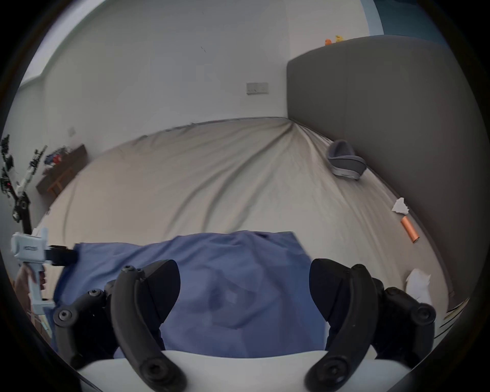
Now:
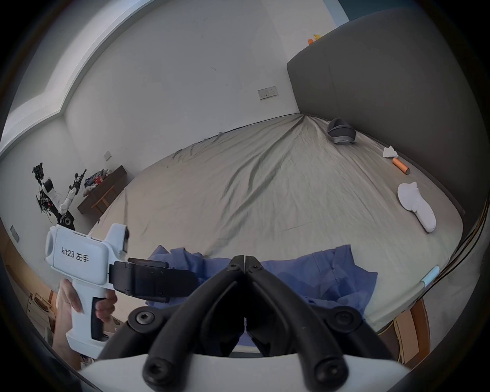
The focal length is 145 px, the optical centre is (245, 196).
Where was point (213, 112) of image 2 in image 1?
[190, 98]
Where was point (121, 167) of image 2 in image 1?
[82, 146]
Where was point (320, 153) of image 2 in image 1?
[316, 189]
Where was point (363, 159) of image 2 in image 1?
[371, 213]
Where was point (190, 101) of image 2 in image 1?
[167, 81]
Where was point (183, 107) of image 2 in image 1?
[158, 86]
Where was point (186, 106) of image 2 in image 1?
[161, 86]
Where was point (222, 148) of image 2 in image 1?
[186, 146]
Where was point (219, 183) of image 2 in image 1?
[165, 208]
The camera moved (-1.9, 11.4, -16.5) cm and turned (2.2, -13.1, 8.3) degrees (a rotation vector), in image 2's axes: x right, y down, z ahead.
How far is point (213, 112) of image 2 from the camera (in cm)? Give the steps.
Match in image 1: (190, 98)
Lens distortion: too large to triangulate
Depth by eye ≈ 122.0 cm
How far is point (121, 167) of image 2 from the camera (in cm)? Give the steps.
Match in image 1: (82, 146)
Lens distortion: too large to triangulate
Depth by eye ≈ 147.7 cm
